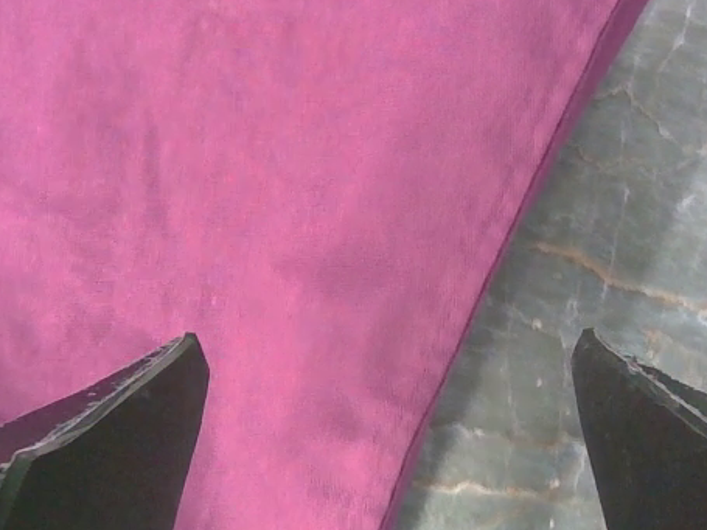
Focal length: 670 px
[INFO] gripper advance to level with the cloth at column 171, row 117 (centimeters): 12.0
[INFO] the cloth left-right relation to gripper: left
